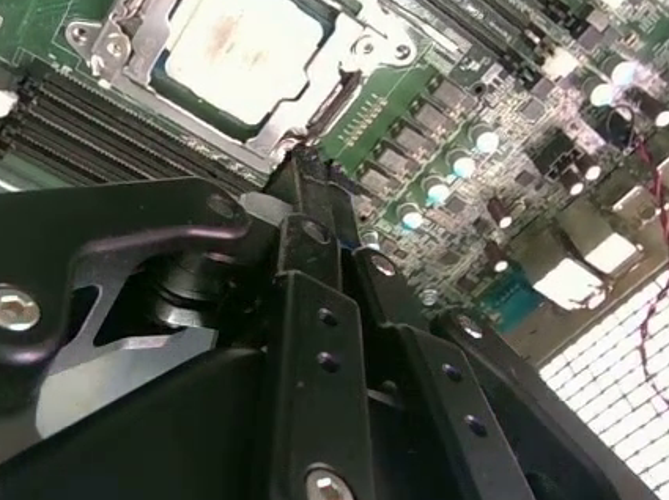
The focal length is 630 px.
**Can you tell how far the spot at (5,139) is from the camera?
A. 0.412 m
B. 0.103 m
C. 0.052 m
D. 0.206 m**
D

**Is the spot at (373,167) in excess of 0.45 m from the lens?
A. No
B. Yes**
A

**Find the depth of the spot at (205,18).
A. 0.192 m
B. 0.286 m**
A

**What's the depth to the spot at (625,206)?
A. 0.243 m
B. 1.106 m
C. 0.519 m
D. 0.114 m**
A

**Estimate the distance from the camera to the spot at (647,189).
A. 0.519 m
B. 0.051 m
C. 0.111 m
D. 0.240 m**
D

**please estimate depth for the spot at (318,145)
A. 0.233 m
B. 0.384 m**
A

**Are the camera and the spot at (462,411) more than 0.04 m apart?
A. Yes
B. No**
A

